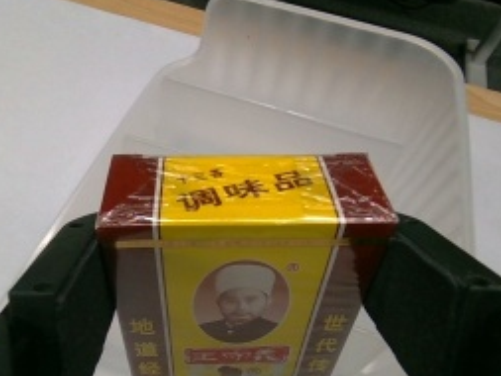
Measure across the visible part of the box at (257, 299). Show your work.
Physical size ≈ 5.2 cm
Edge pixels: (117, 299), (359, 299)
Size in pixels = 359 − 117 = 242 px
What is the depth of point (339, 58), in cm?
22.4
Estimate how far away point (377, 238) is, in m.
0.08
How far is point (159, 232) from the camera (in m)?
0.08
